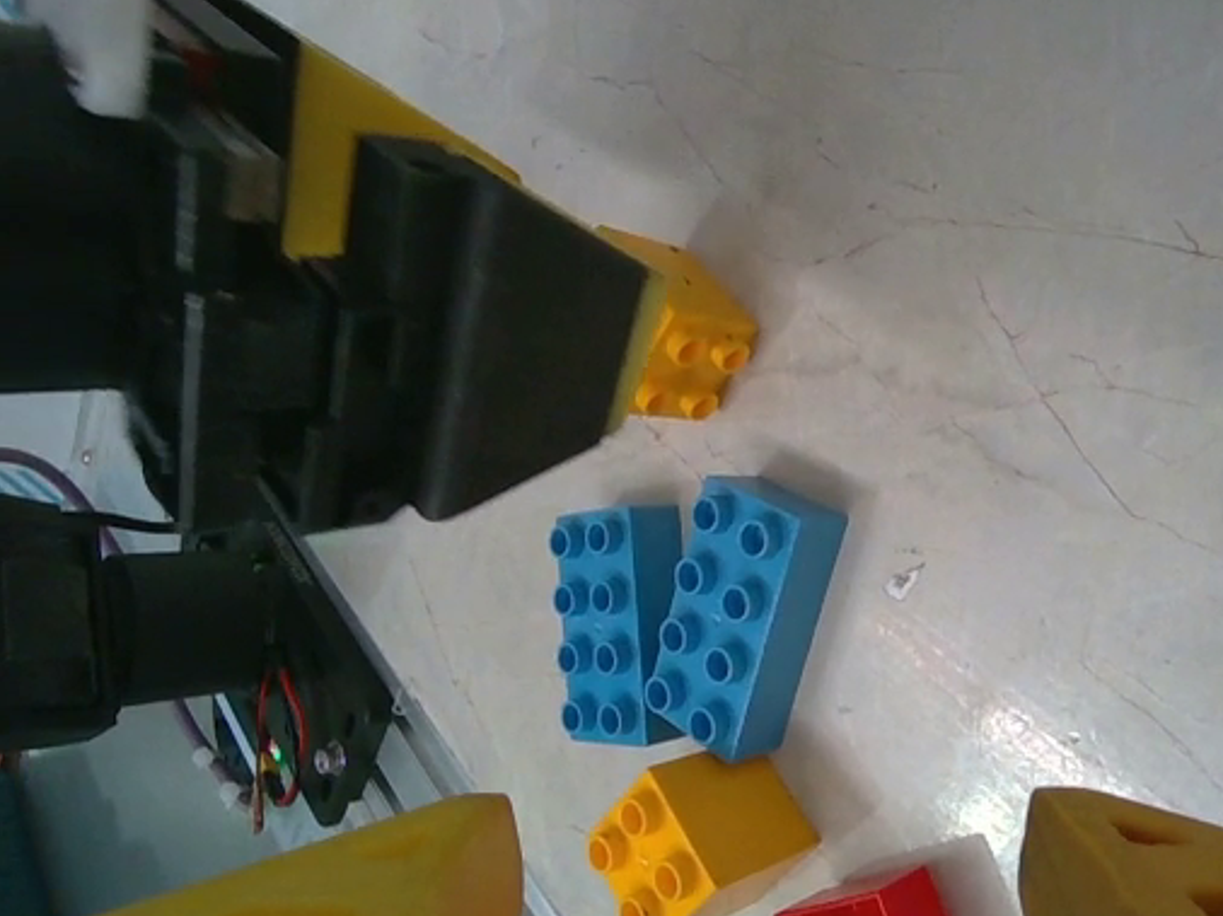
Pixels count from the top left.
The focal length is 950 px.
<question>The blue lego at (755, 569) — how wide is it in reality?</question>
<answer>0.036 meters</answer>
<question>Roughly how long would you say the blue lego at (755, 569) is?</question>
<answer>0.066 meters</answer>
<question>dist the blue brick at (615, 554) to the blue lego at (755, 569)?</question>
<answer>0.050 meters</answer>
